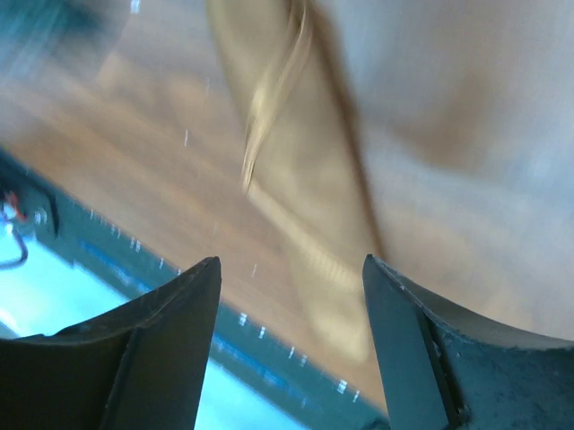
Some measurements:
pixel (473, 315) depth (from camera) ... 8.4 centimeters
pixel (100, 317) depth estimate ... 8.3 centimeters
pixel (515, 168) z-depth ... 17.2 centimeters
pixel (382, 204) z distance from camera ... 21.5 centimeters
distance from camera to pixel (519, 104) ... 15.7 centimeters
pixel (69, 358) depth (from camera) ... 5.0 centimeters
